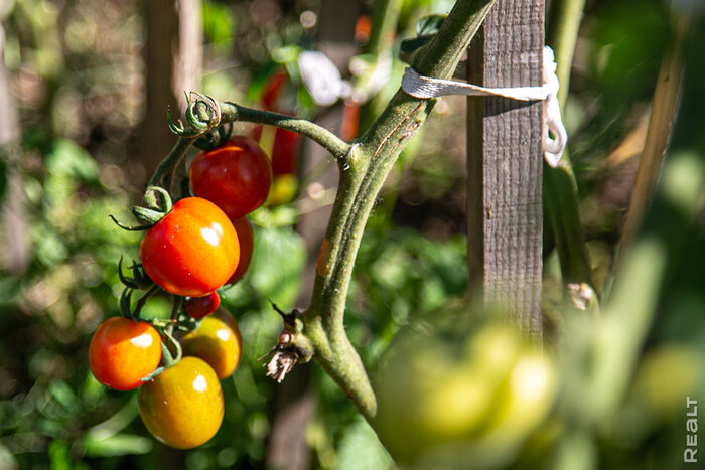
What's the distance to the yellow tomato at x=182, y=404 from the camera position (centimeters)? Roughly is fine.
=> 33 centimeters
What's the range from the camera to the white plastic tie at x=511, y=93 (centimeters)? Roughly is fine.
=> 33 centimeters
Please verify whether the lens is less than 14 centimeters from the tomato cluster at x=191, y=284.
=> no
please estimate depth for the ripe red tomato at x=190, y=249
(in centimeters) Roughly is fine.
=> 31 centimeters
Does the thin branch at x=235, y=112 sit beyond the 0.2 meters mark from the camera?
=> yes
